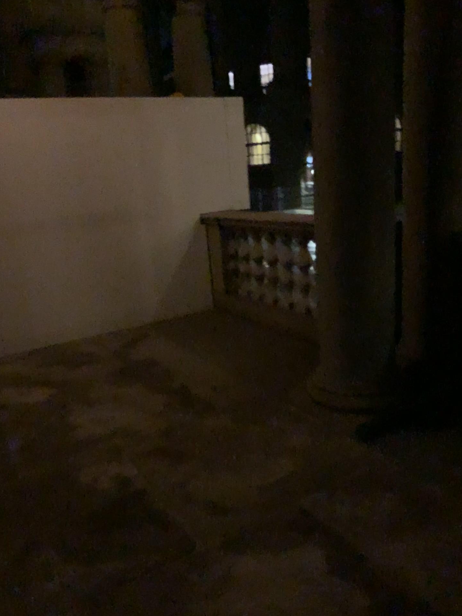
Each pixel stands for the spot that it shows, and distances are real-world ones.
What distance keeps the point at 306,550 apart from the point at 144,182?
382cm

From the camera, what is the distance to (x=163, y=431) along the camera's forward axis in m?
2.92

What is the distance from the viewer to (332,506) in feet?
7.08

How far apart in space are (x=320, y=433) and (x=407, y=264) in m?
1.08

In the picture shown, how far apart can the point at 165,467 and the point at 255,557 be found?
2.50ft

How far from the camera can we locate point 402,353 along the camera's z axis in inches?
122

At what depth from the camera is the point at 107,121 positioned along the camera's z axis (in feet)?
15.2

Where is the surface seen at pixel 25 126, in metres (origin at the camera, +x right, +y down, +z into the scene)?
(-1.72, -1.51, 4.31)

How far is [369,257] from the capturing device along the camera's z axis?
2.64 metres

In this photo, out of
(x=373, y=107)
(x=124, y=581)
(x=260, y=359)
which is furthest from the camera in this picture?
(x=260, y=359)

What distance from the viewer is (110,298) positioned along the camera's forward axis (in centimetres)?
494

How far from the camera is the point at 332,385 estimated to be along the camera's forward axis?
2.84 meters

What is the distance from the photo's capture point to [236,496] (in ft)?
7.48

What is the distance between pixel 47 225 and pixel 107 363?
1.39 metres

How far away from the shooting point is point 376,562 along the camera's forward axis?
1.84 meters

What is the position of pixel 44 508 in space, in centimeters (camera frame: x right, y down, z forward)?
(-82, 88, 230)

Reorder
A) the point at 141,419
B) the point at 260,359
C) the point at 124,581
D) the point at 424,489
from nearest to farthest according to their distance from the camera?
the point at 124,581, the point at 424,489, the point at 141,419, the point at 260,359

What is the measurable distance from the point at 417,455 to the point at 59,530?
1.64 m

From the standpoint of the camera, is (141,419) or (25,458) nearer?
(25,458)

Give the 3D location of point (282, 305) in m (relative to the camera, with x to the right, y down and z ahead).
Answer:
(0.45, -0.02, 4.59)

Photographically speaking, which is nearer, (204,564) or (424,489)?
(204,564)

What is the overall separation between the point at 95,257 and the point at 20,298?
2.47 ft
